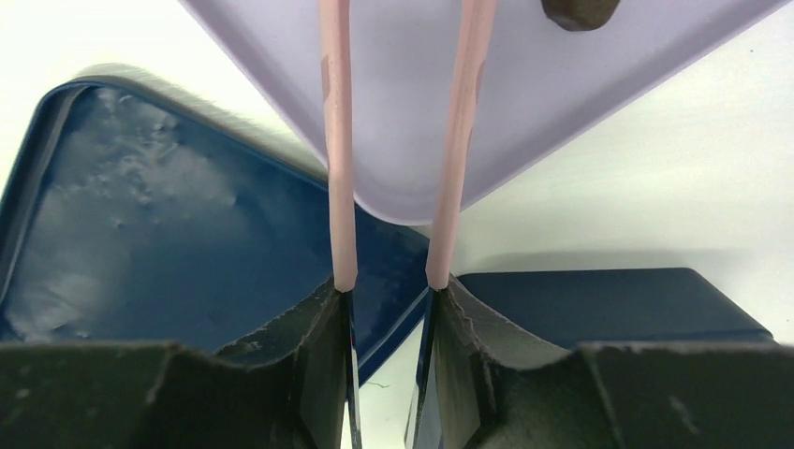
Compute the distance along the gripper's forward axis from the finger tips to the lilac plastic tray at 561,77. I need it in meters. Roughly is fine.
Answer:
Something like 0.07 m.
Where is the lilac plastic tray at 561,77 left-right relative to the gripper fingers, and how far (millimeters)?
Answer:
Looks like 72 mm to the right.
